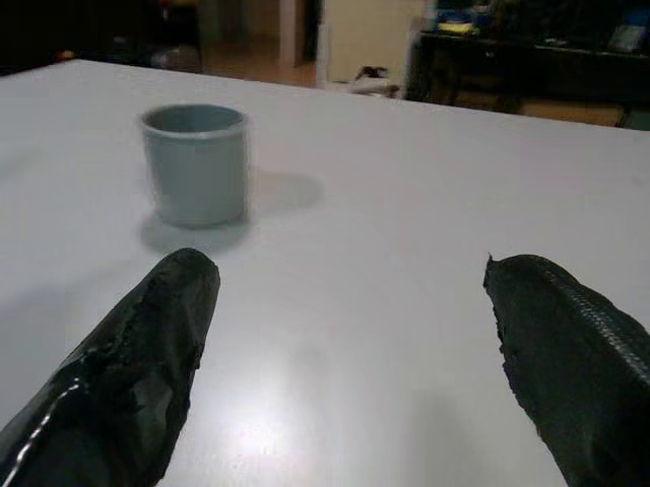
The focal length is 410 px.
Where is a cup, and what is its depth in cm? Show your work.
Pixel: (196, 163)
Endpoints: (149, 168), (248, 163)
Apparent span = √((248 - 149)² + (168 - 163)²) = 99 px
True span ≈ 7.1 cm
Depth = focal length × true span / apparent span = 410 × 7.1 / 99 = 29.4 cm
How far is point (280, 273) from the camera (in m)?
0.277
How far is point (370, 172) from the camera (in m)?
0.422
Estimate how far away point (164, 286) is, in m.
0.077
